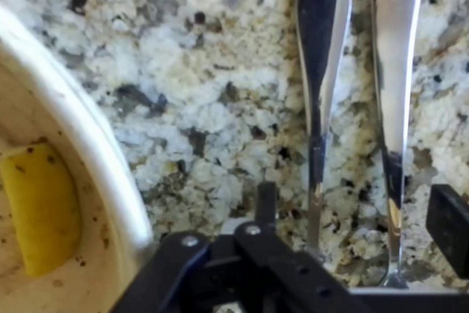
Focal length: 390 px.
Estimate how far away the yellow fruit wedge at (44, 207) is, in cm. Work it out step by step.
True span ≈ 5.3 cm
Edges: (28, 145), (59, 266)
Span in the image = √((59 − 28)² + (266 − 145)²) = 125 px
Distance from the camera = focal length × true span ÷ span in the image = 390 × 5.3 ÷ 125 = 16.5 cm
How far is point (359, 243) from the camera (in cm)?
19.8
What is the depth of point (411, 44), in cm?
16.1
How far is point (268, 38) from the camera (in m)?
0.16
